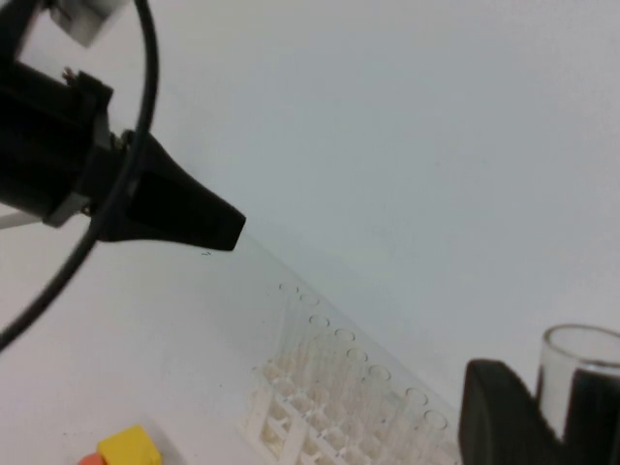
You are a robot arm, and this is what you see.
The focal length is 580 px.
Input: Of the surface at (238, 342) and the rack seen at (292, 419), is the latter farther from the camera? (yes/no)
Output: No.
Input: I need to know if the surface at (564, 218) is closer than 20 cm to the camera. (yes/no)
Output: No.
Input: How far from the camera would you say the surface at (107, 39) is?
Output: Approx. 0.849 m.
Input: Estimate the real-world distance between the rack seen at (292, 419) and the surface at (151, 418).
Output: Approx. 0.128 m.
